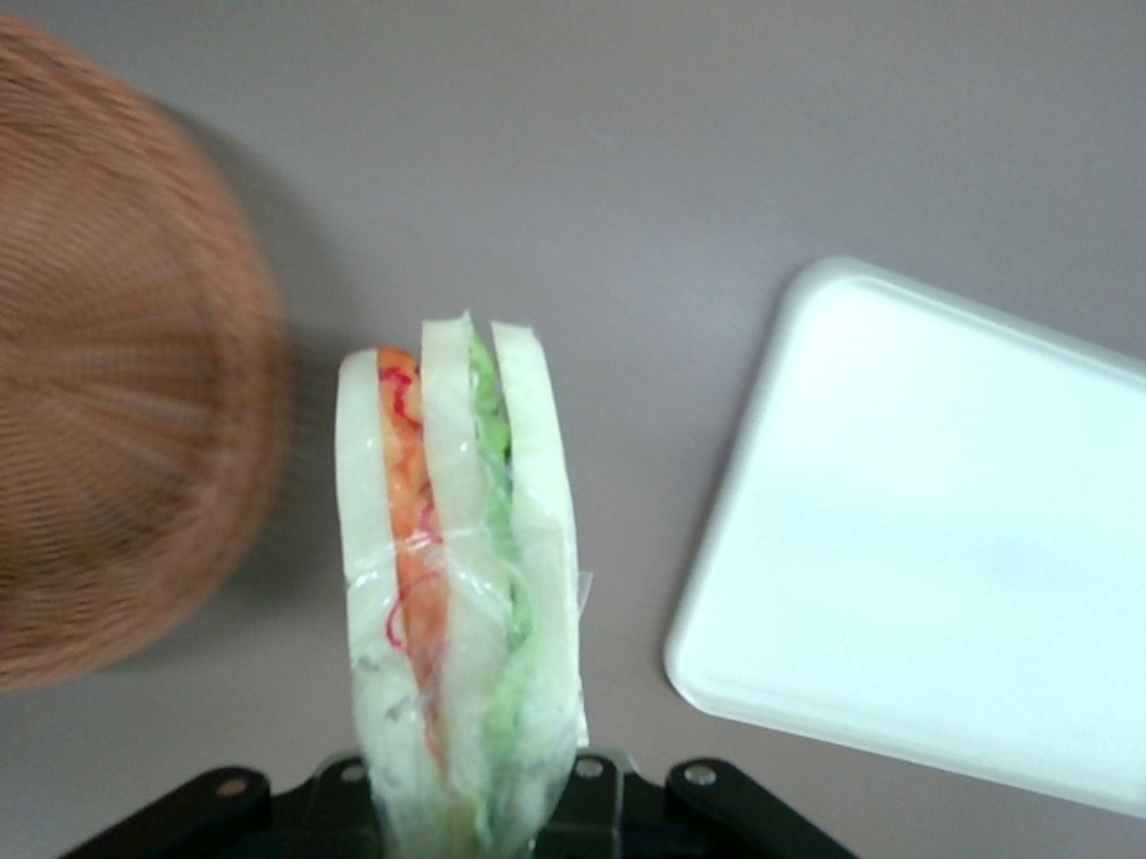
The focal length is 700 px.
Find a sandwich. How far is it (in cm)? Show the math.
Location: (457, 573)
Opposite edges: (346, 596), (578, 579)
Apparent span = √((578 − 346)² + (596 − 579)²) = 233 px
Physical span ≈ 3.7 cm
Depth = focal length × physical span / apparent span = 700 × 3.7 / 233 = 11.1 cm
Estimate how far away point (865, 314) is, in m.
0.386
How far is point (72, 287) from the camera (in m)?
0.326
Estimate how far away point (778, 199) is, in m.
0.373
